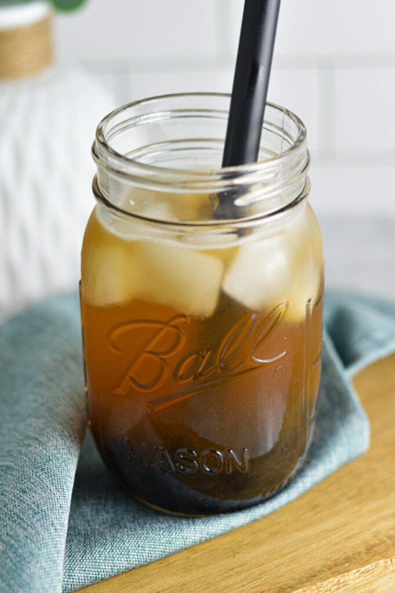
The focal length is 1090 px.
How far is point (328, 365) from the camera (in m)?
0.466
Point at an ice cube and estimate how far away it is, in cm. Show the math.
Location: (278, 270)
Edge pixels: (235, 298), (321, 242)
Span in pixels = √((321 - 235)² + (298 - 242)²) = 103 px
Physical span ≈ 3.3 cm
Depth = focal length · physical span / span in pixels = 1090 · 3.3 / 103 = 34.9 cm
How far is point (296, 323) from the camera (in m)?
0.362
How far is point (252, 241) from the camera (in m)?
0.346
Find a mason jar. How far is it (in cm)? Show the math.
Location: (199, 307)
Edge pixels: (196, 94), (208, 512)
Span in pixels = √((208 - 196)² + (512 - 94)²) = 418 px
Physical span ≈ 13.8 cm
Depth = focal length · physical span / span in pixels = 1090 · 13.8 / 418 = 36.0 cm
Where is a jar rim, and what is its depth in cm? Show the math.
Location: (182, 174)
Edge pixels: (92, 147), (305, 147)
Span in pixels = 305 - 92 = 213 px
Physical span ≈ 6.7 cm
Depth = focal length · physical span / span in pixels = 1090 · 6.7 / 213 = 34.3 cm
